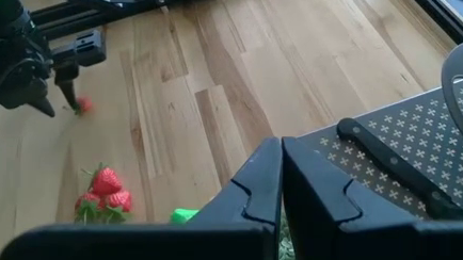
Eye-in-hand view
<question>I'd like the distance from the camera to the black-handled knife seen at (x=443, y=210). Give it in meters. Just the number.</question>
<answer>0.261</answer>
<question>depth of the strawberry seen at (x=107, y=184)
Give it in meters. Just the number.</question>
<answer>0.426</answer>
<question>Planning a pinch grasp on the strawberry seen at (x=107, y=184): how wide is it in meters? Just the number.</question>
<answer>0.038</answer>
